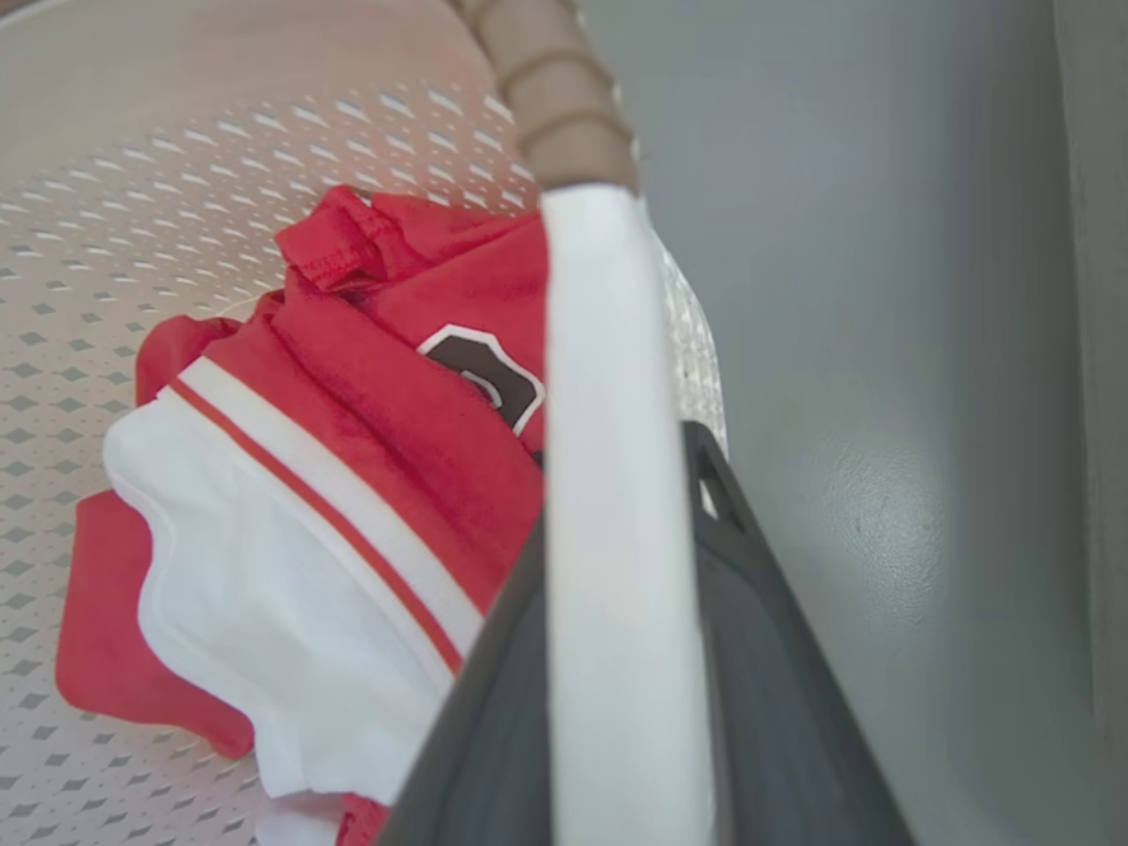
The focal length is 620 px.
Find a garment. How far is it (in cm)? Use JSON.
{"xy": [322, 467], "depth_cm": 16.6}
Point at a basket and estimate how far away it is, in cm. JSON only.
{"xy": [96, 102], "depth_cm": 17.5}
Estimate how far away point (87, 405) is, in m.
0.24
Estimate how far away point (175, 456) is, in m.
0.18
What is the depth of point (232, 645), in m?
0.18
